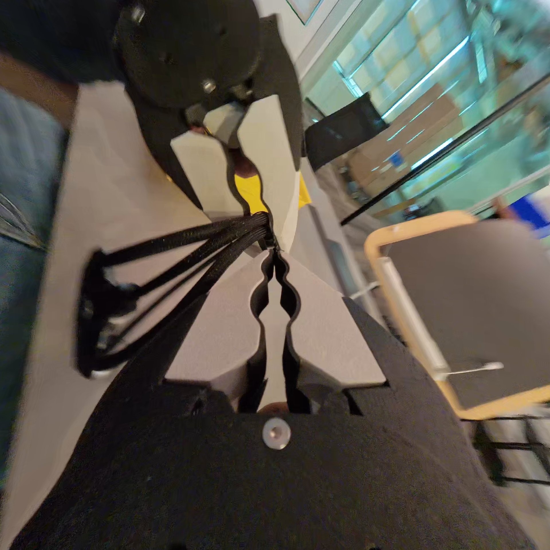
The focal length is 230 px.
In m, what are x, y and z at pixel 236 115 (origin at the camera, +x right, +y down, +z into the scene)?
(-0.023, -0.098, 0.141)

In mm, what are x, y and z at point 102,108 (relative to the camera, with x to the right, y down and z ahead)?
(-284, -273, 379)

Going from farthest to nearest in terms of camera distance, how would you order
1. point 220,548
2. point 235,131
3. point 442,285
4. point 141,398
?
point 442,285 → point 235,131 → point 141,398 → point 220,548

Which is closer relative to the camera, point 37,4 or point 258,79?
point 258,79

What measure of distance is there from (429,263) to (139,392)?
1.607 ft

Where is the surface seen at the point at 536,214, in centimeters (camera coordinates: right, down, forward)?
(141.1, -32.6, 124.6)

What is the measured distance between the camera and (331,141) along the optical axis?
124.4cm

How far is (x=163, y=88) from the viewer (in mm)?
121

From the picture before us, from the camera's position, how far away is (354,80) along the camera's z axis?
15.033ft

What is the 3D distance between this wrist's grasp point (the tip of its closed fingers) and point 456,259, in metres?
0.44

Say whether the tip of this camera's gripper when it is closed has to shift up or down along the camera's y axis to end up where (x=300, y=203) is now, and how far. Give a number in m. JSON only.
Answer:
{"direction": "up", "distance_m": 0.146}

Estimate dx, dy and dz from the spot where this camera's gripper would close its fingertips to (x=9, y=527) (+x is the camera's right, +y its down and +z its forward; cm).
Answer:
(-18.4, 19.0, 0.7)

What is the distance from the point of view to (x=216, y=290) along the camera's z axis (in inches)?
3.85

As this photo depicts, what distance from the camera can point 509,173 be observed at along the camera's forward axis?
146.35 inches

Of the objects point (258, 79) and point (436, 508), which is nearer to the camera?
point (436, 508)

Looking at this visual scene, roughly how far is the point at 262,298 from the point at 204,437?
2.42 inches

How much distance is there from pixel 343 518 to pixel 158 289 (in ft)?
1.04

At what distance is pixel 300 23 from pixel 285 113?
18.213 feet

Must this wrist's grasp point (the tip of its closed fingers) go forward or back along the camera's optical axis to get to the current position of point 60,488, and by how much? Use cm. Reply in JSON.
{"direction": "back", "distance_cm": 10.8}

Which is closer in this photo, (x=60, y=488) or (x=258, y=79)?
(x=60, y=488)

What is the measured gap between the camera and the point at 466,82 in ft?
13.87

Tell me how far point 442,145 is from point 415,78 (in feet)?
8.10

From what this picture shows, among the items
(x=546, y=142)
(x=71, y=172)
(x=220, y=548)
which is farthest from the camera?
(x=546, y=142)

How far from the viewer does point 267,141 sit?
132mm

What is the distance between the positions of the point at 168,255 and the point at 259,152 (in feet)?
0.84

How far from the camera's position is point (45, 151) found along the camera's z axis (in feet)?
0.98

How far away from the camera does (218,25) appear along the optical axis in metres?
0.11
